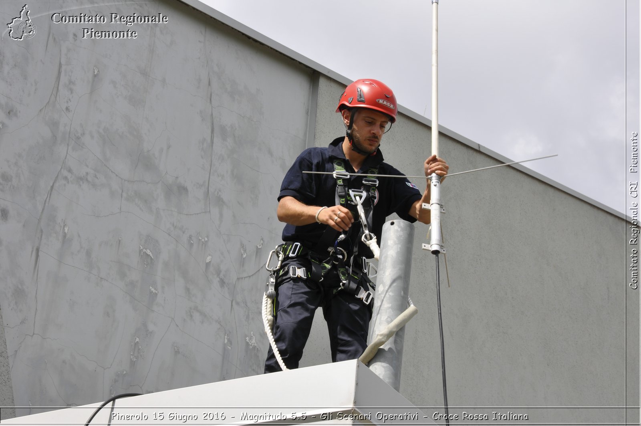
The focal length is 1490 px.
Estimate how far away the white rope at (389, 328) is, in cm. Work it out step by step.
Edges: (413, 305), (362, 363)
True size ≈ 26.7 cm
Apparent size = sqrt((413 - 362)^2 + (363 - 305)^2) = 77 px
Distance from the camera = focal length * true size / apparent size = 1490 * 26.7 / 77 = 516.7 cm
